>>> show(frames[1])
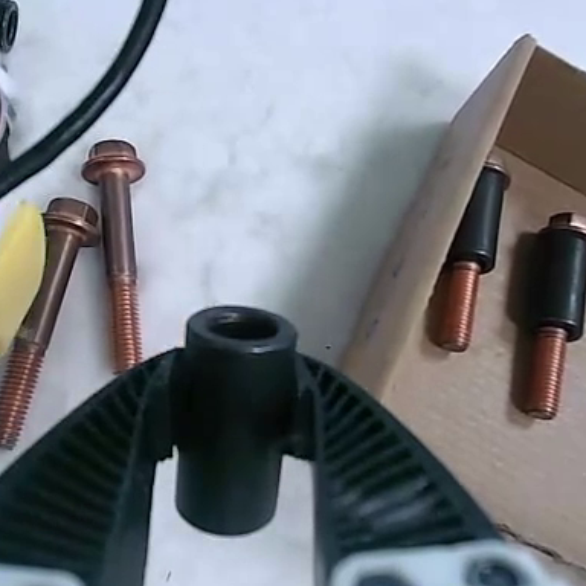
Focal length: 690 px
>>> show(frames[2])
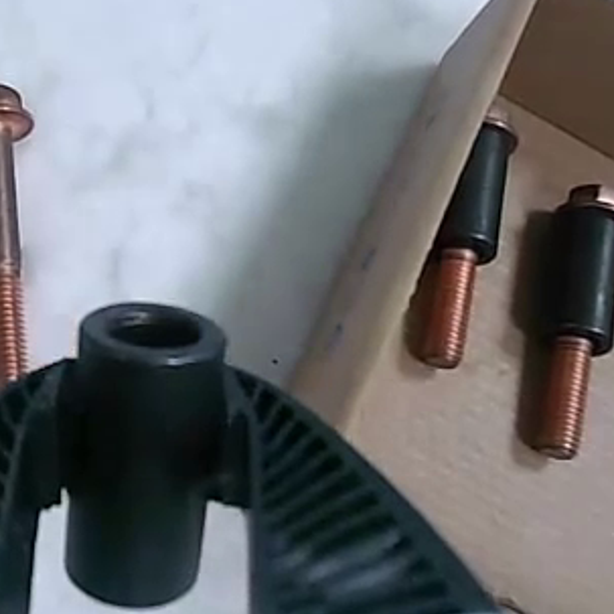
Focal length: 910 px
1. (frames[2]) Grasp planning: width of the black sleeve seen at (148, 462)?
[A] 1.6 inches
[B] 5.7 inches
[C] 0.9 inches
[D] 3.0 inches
[C] 0.9 inches
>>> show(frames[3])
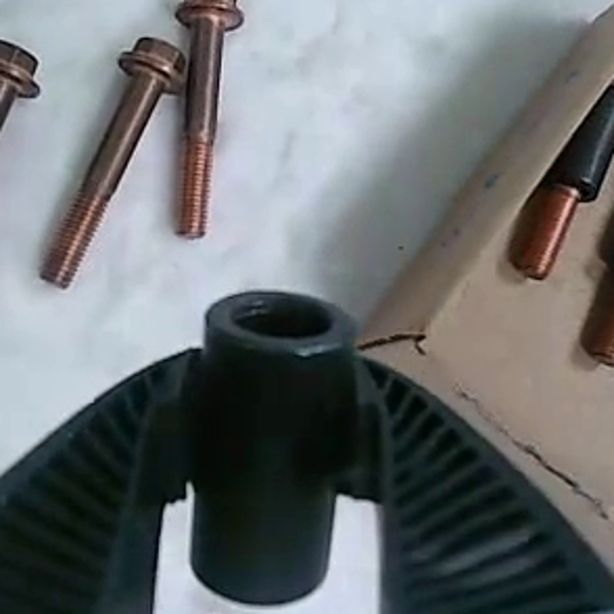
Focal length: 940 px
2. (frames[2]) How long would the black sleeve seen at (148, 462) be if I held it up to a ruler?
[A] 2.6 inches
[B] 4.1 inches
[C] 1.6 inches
[C] 1.6 inches
